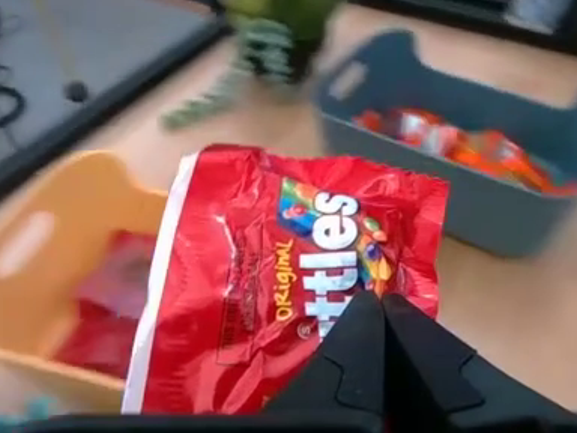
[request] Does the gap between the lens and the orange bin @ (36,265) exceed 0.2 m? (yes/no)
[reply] yes
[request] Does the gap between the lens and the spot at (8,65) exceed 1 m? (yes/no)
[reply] yes
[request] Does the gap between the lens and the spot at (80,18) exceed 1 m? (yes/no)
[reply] yes
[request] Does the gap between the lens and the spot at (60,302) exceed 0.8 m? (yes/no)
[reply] no
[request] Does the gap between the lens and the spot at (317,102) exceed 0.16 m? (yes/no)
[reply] yes
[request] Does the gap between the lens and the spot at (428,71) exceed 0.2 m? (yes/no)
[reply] yes
